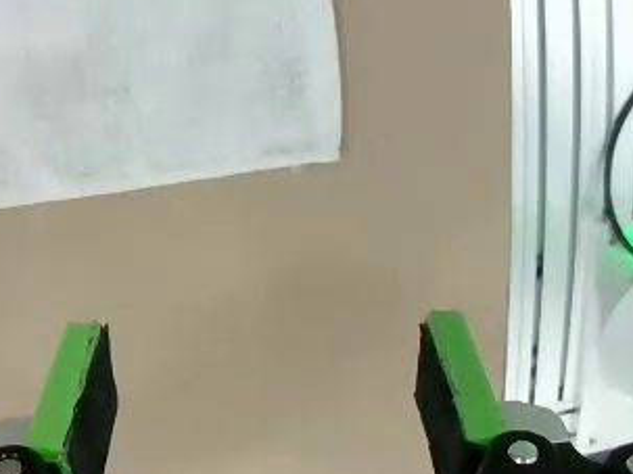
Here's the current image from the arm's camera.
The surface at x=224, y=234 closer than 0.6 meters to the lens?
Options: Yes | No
Yes
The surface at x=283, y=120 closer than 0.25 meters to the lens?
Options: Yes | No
No
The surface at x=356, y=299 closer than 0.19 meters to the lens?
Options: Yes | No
No
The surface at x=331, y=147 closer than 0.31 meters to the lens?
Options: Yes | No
No
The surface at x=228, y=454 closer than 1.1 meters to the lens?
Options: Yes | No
Yes
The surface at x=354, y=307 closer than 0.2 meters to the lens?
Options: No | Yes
No
